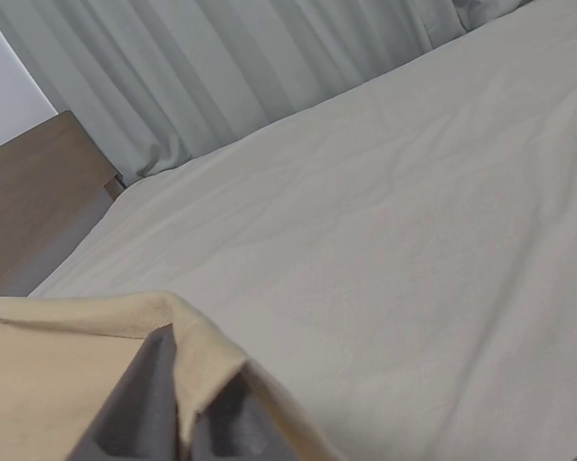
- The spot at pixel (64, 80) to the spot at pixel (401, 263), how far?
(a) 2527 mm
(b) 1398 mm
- (b) 1398 mm
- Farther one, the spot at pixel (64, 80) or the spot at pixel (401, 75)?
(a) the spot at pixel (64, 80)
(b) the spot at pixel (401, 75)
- (a) the spot at pixel (64, 80)
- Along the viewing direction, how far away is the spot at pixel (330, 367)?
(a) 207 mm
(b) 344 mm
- (b) 344 mm
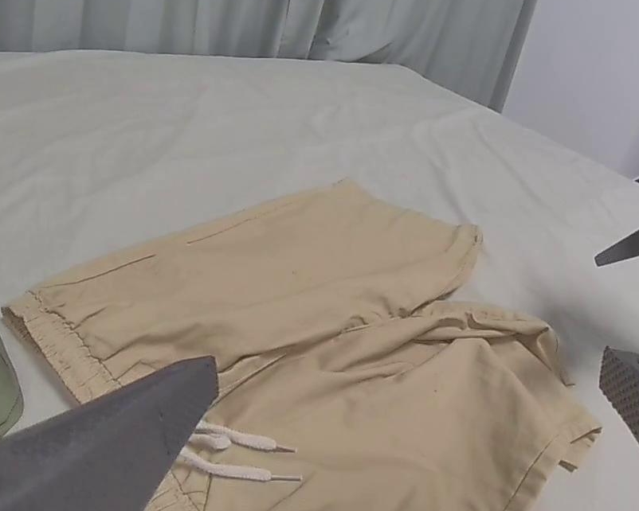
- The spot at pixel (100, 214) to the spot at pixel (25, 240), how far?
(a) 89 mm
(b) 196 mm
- (a) 89 mm
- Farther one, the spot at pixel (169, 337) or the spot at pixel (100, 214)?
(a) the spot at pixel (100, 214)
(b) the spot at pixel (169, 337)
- (a) the spot at pixel (100, 214)
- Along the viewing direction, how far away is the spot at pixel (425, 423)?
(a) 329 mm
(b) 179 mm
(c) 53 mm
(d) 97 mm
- (a) 329 mm
